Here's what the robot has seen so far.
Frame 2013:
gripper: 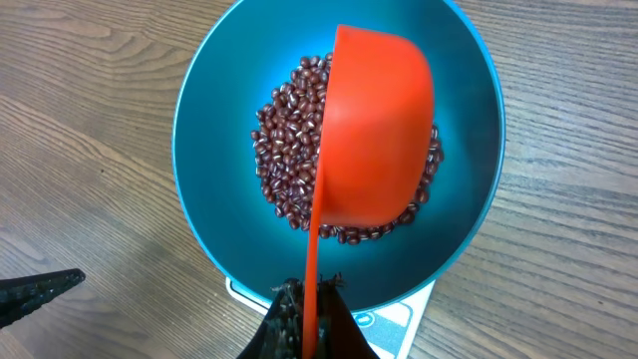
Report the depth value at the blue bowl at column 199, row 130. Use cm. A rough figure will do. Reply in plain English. Estimated at 19cm.
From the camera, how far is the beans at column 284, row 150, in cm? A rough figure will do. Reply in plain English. 21cm or so.
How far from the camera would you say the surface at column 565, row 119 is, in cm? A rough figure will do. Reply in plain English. It's 20cm away.
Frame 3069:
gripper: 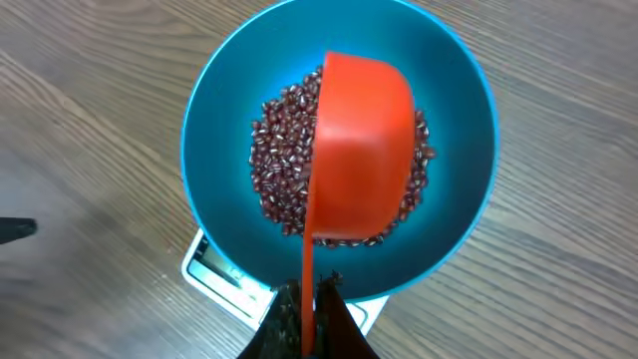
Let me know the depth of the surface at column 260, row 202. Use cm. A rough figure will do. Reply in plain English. Its depth is about 22cm.
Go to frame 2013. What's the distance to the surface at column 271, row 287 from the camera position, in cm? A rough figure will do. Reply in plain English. Depth: 17cm.
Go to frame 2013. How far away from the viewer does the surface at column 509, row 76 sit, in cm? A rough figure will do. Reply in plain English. About 21cm.
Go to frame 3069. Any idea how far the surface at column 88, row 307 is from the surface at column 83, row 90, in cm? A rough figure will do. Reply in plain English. ~21cm
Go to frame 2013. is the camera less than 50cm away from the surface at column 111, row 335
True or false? true
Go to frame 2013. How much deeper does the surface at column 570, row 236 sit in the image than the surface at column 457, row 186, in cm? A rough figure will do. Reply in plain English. About 3cm further away.
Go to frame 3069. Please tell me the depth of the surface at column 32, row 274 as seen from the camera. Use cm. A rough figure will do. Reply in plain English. I'd estimate 30cm.
